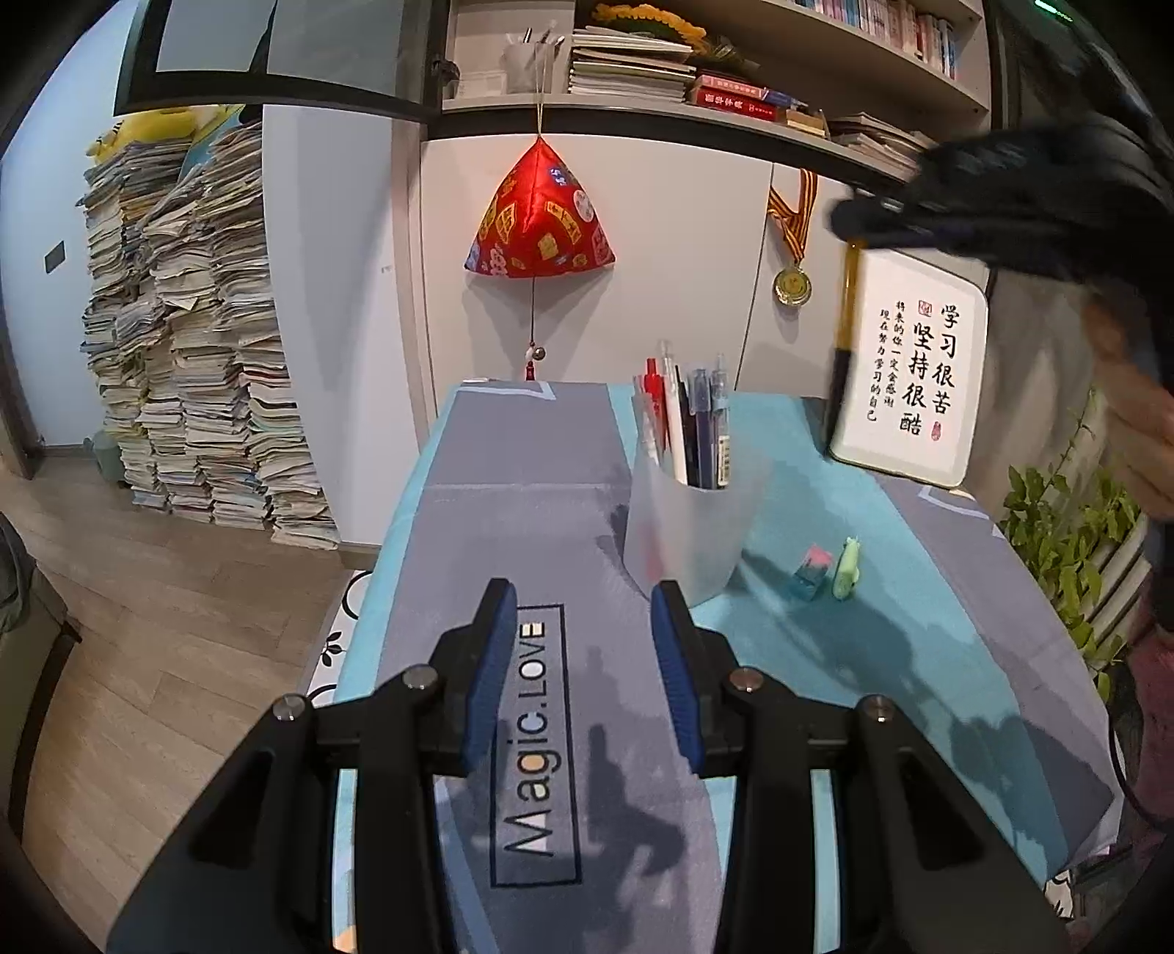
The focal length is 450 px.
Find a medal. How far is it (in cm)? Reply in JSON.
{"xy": [792, 286], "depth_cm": 61.8}
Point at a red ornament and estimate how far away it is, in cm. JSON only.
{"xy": [540, 227], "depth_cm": 44.4}
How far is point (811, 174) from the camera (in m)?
0.516
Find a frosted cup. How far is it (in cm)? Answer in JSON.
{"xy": [687, 534], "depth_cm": 22.9}
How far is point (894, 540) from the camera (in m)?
0.323
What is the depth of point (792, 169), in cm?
51.6
